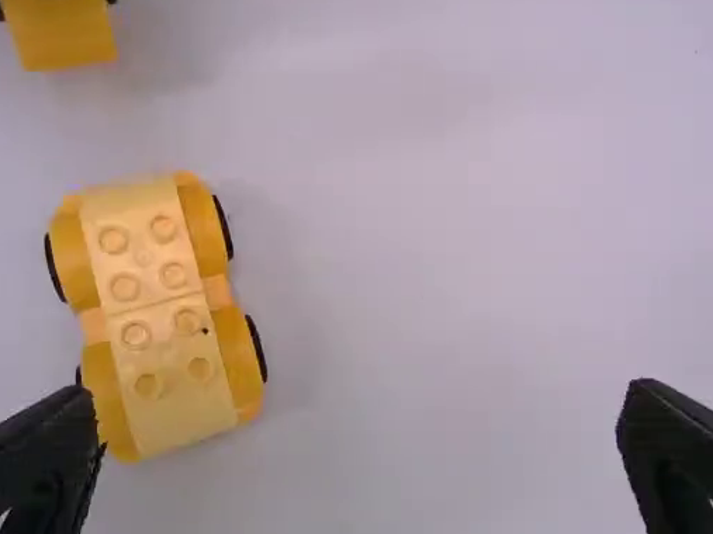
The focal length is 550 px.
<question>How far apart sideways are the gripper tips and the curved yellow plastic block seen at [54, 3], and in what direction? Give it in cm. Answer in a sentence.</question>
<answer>The sideways correction needed to align the end effector with the curved yellow plastic block seen at [54, 3] is 10.5 cm left.</answer>
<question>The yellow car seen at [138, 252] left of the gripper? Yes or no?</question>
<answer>yes</answer>
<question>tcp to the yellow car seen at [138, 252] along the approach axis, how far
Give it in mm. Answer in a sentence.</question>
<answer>The approach-axis offset between the TCP and the yellow car seen at [138, 252] is 85 mm.</answer>
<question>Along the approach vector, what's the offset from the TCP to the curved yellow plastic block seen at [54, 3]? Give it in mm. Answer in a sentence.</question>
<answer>Moving straight along its axis, the tool tip reaches the level of the curved yellow plastic block seen at [54, 3] after 130 mm.</answer>
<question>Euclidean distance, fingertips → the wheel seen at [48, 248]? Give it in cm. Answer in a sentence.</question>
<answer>The wheel seen at [48, 248] is located 14.1 cm from the end effector's fingertips.</answer>
